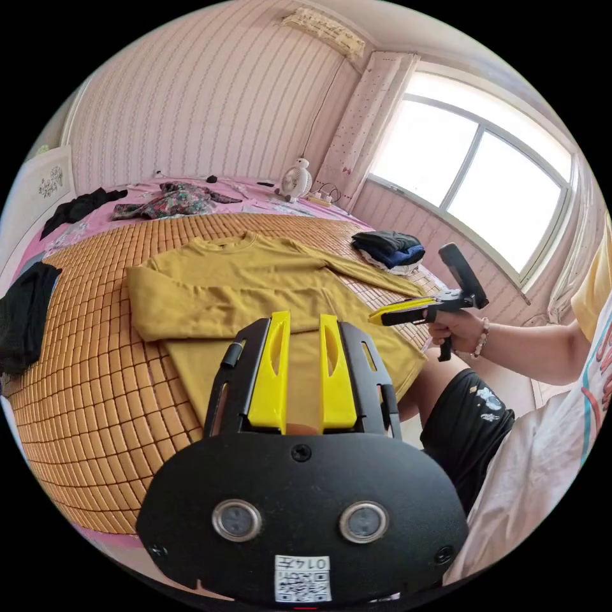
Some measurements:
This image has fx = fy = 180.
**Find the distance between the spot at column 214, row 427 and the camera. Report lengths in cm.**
5.6

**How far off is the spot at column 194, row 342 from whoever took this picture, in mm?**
253

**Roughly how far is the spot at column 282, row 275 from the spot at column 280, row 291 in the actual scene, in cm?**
6.5

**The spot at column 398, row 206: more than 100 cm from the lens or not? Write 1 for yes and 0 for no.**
1

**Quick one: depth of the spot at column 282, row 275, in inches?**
17.6

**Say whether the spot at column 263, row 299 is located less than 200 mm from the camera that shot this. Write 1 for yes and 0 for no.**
0

